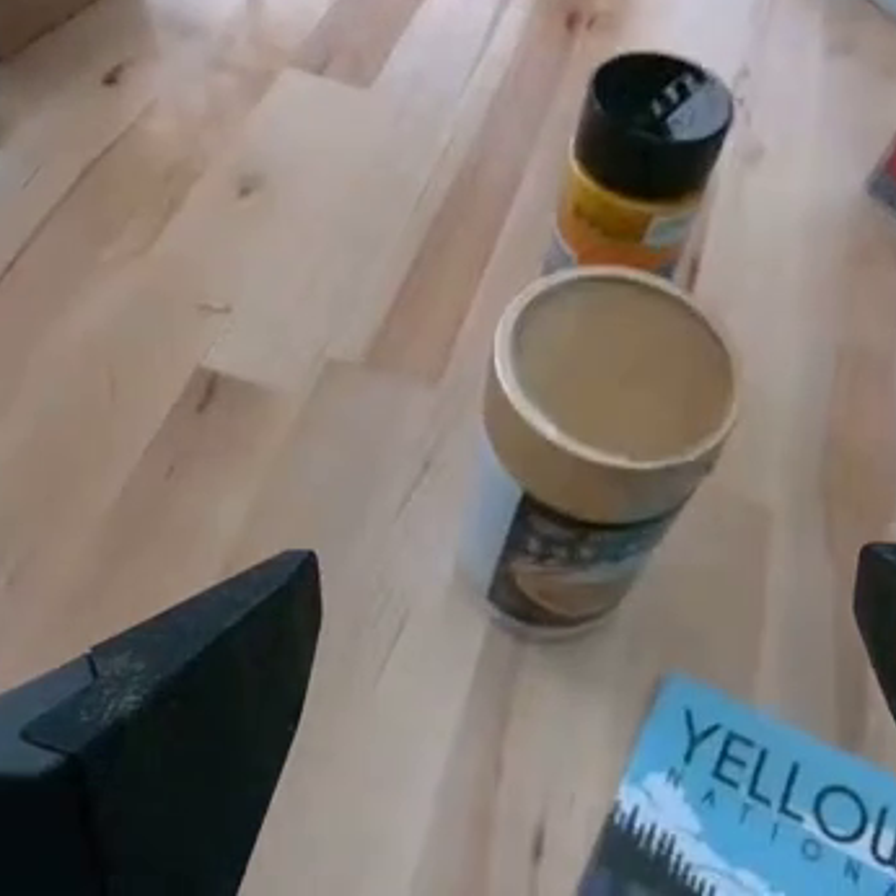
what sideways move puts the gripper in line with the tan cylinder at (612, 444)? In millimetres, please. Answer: right: 14
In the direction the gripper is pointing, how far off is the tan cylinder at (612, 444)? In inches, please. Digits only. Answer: 2.8
